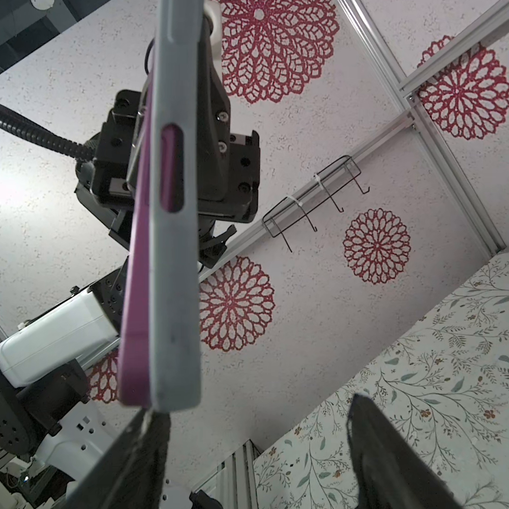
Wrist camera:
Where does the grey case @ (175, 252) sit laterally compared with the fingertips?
Left by 1.8cm
